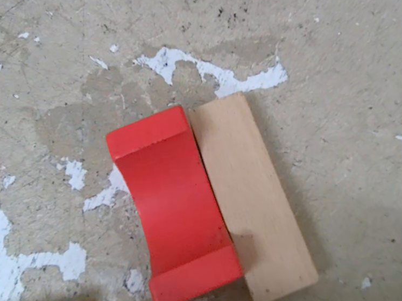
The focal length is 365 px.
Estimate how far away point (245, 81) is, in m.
0.167
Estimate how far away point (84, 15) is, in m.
0.180
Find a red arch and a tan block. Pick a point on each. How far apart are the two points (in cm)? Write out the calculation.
Red arch: at (172, 206), depth ≈ 14.0 cm
Tan block: at (253, 201), depth ≈ 14.0 cm
Gap in the image plane ≈ 3.1 cm
Depth gap = 14.0 − 14.0 = 0.0 cm
Total distance = √(gap in the image plane² + depth gap²) = √(3.1² + 0.0²) = 3.1 cm
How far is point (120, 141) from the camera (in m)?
0.132
